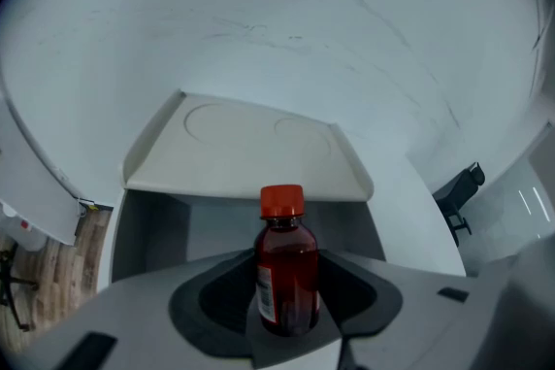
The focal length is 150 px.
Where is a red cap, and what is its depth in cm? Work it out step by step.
Position in the image: (280, 201)
Edges: (281, 184), (283, 217)
Size in pixels = √((283 − 281)² + (217 − 184)²) = 33 px
Real size ≈ 2.2 cm
Distance from the camera = focal length × real size / size in pixels = 150 × 2.2 / 33 = 10.0 cm
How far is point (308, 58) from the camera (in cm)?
23.9
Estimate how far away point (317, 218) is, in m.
0.181
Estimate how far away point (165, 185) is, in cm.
7.8
